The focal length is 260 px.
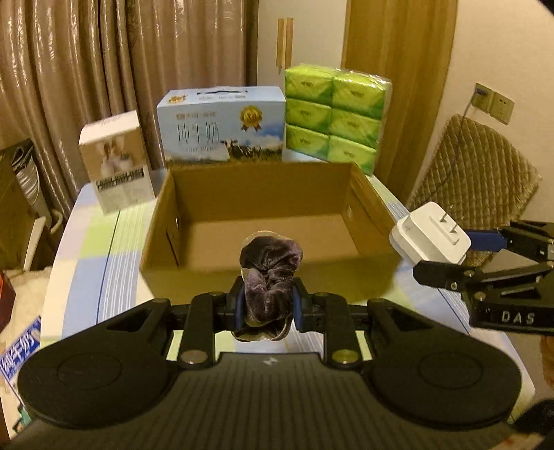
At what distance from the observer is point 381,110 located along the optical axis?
518mm

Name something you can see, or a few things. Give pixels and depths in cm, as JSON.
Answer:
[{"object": "open cardboard box", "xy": [371, 208], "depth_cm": 39.2}, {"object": "blue milk carton", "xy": [222, 130], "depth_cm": 51.3}, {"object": "green tissue pack", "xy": [334, 118], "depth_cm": 60.1}, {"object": "small white carton", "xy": [116, 163], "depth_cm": 44.4}, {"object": "checked cloth", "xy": [100, 249], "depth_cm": 42.9}, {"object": "dark purple scrunchie", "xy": [270, 277], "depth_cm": 13.5}]

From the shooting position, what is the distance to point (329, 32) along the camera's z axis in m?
0.582

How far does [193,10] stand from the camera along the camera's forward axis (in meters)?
0.909

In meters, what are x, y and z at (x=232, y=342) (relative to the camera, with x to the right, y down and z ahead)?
(-0.053, 0.168, 0.329)

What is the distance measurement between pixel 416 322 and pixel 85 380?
103mm

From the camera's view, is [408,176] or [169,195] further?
[408,176]

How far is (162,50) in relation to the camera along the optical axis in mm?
1010

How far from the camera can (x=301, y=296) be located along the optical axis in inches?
4.36

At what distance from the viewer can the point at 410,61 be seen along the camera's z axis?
62.3 centimetres

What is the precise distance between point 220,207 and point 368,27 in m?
0.622

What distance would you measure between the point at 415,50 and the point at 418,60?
0.039m

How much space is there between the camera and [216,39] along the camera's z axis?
1091 millimetres

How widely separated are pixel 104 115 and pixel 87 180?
45.4cm

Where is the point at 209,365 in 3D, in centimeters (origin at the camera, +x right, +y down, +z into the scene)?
(-1.6, 3.8, 5.9)

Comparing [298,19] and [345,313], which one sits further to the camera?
[298,19]

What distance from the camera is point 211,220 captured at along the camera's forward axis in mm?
491

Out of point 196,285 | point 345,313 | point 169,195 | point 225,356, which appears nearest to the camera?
point 225,356
